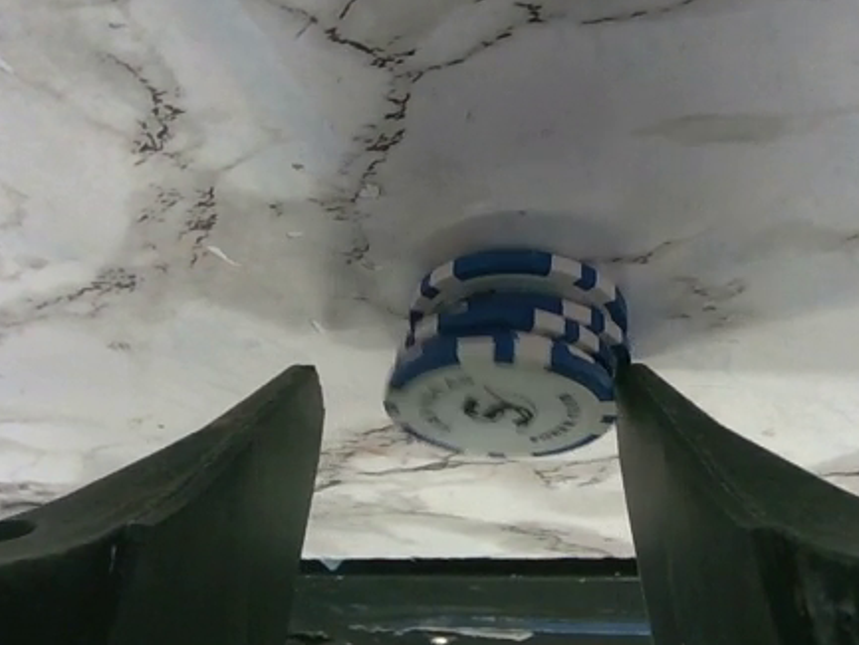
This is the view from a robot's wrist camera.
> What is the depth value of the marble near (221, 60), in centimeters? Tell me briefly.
Its depth is about 10.4 cm.
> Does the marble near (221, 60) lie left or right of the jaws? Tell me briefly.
For the marble near (221, 60), it's left.
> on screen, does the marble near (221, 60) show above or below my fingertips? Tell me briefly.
In the picture, the marble near (221, 60) is above the fingertips.
